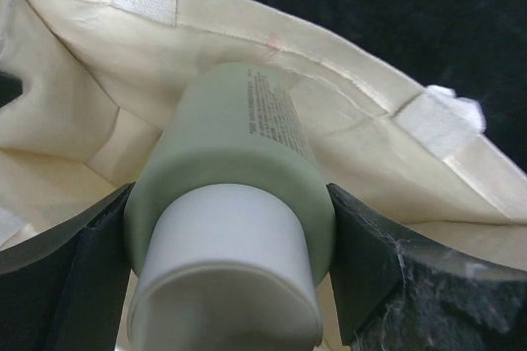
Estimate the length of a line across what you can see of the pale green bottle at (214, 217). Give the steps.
Real size ≈ 6.3 cm
Edges: (125, 219), (333, 216)
Apparent size = sqrt((333 - 125)^2 + (219 - 216)^2) = 208 px
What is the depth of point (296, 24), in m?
0.20
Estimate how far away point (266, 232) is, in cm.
9.3
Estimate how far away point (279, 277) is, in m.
0.08
